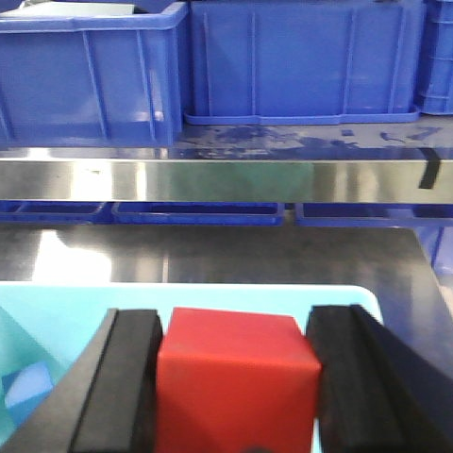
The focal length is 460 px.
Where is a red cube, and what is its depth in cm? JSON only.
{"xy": [239, 373], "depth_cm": 9.7}
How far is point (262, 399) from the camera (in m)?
0.098
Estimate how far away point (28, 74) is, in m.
0.601
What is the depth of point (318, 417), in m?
0.097
